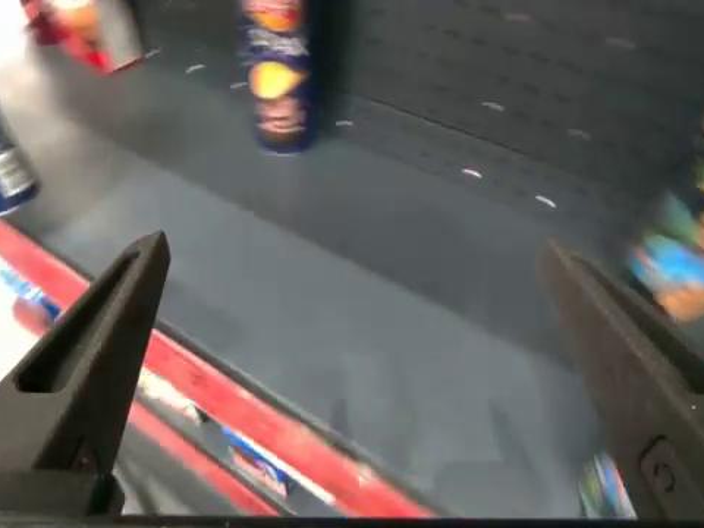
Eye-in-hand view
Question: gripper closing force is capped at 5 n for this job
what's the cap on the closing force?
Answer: the closing force is capped at 5 n.

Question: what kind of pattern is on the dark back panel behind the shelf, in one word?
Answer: perforated

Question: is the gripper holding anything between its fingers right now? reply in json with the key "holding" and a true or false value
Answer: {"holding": false}

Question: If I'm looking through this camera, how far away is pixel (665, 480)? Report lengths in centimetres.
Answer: From where the picture was taken, pixel (665, 480) is about 8.0 centimetres away.

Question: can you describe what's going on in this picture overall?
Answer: a gripper with two dark fingers is open over a mostly bare grey shelf, and the shot is tilted and blurry. a dark blue tube-shaped container stands near the back, with a few other colorful packages around the edges. red strips run along the shelf fronts at the lower left, with more items visible below.

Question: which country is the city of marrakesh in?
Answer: morocco

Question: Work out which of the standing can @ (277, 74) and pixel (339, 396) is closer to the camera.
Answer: Comparing how far the standing can @ (277, 74) and pixel (339, 396) are from the camera, the nearer is pixel (339, 396).

